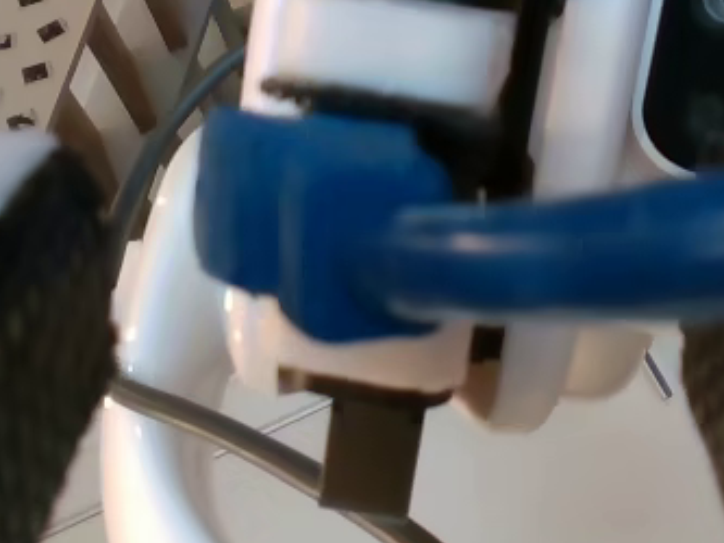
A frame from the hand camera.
Q1. For this image, determine the depth of point (585, 448).
A) 2.46 m
B) 1.01 m
C) 3.83 m
D) 1.58 m
A1. D

Q2. What's the z-distance of point (655, 409) from the camera?
A) 1.58 m
B) 0.75 m
C) 0.35 m
A2. A

Q3. Camera-to-point (68, 3) range?
A) 0.57 m
B) 3.70 m
C) 1.06 m
D) 1.98 m
A3. B

Q4. Depth to point (53, 118), please.
A) 3.67 m
B) 2.10 m
A4. A

Q5. What's the camera's distance to point (203, 1)?
A) 7.68 m
B) 1.68 m
C) 2.78 m
D) 4.63 m
A5. D

Q6. Point (203, 1) to point (53, 118), how far?
A) 3.37 m
B) 1.62 m
C) 2.34 m
D) 1.13 m
A6. D

Q7. Point (107, 57) or point (535, 502): which one is farther away from the camera?
A) point (107, 57)
B) point (535, 502)
A7. A

Q8. Say how far point (655, 409) is from point (585, 448).
A) 0.35 m
B) 0.09 m
C) 0.18 m
D) 0.05 m
A8. B

